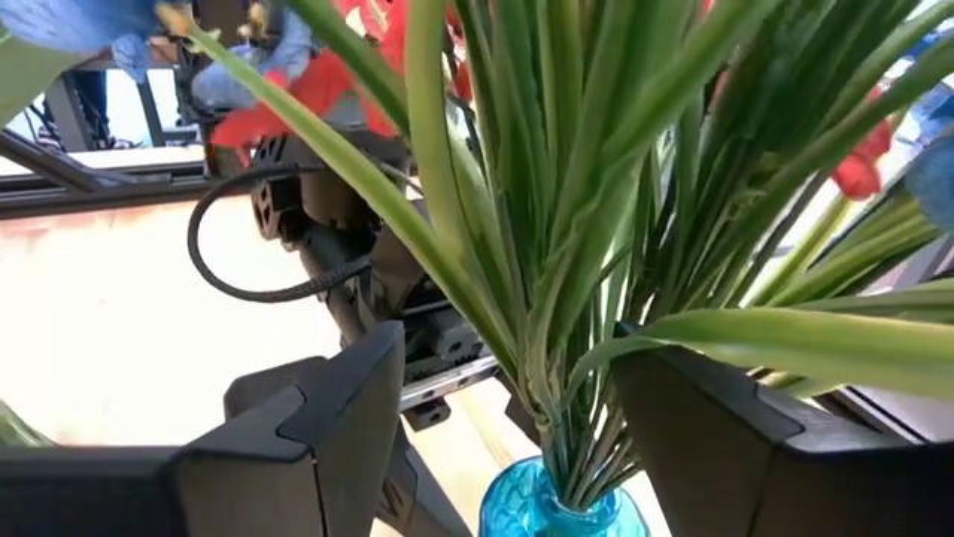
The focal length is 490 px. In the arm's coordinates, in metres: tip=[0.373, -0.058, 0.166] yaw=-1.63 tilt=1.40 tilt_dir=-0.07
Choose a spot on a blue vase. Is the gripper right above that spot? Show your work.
Blue vase: pixel (522, 509)
Where the gripper would land: (521, 346)
Gap right in the picture: about 0.015 m
Gap up in the picture: about 0.025 m (measured parallel to the ground, though from here the point appears below the landing spot)
Picture right, in the arm's axes = (cos(yaw), sin(yaw)) = (cos(-1.63), sin(-1.63)) = (-0.059, -0.998)
Picture up, in the arm's axes = (-sin(yaw), cos(yaw)) = (0.998, -0.059)
Move = gap right * picture right + gap up * picture up = 0.015 * (-0.059, -0.998) + 0.025 * (0.998, -0.059) = (0.024, -0.016) m
Target = tip + move = (0.373, -0.058) + (0.024, -0.016) = (0.397, -0.074) m
Distance to move = sqrt(0.024^2 + (-0.016)^2) = 0.029 m
Lined up (within 0.02 m)? 0.029 >= 0.02, so no
